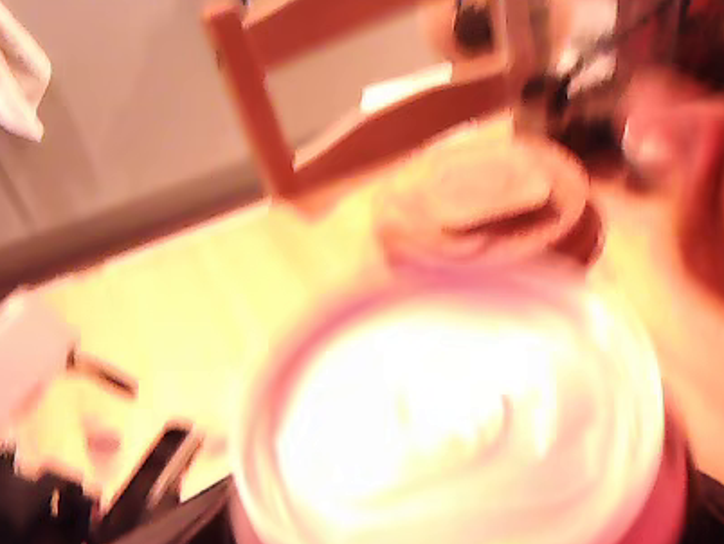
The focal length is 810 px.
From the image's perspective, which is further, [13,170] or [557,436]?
[13,170]

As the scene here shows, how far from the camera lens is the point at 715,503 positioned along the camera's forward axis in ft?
0.363

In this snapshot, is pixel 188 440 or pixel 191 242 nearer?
pixel 188 440

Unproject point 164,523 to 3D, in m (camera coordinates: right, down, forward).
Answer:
(-0.026, 0.034, 0.112)

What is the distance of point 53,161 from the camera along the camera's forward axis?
1866 millimetres

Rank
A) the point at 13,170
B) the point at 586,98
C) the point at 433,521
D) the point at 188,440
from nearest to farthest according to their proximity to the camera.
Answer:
the point at 433,521 < the point at 188,440 < the point at 586,98 < the point at 13,170

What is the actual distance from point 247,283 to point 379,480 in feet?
1.986

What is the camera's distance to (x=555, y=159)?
69.3cm

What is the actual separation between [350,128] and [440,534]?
0.734 m

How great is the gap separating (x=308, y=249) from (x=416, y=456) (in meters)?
0.623

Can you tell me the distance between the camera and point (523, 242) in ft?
2.040

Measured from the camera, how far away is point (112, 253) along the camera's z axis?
2041 mm

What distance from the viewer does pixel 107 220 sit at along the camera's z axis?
78.52 inches

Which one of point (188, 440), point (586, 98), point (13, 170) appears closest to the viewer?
point (188, 440)

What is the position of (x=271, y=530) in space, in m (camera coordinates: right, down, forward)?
(-0.010, 0.030, 0.093)

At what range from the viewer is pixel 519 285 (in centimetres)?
11.6

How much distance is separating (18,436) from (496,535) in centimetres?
58.1

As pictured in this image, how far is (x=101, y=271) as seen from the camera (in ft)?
2.442

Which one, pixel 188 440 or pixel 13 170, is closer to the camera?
pixel 188 440

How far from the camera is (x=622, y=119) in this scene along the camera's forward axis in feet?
2.440

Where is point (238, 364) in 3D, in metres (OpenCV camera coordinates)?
(-0.091, 0.070, 0.619)

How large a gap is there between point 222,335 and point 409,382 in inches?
21.81

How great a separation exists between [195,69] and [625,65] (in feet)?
4.226
